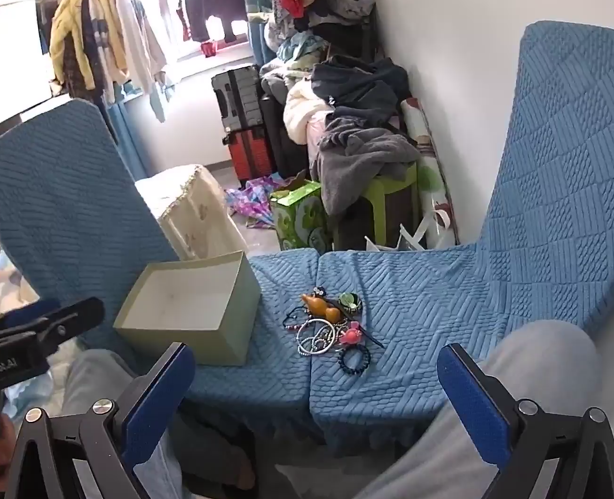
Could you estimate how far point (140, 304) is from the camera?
Roughly 0.52 meters.

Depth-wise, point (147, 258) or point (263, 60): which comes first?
That would be point (147, 258).

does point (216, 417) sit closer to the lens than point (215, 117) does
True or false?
True

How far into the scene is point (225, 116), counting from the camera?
1.58 meters from the camera.

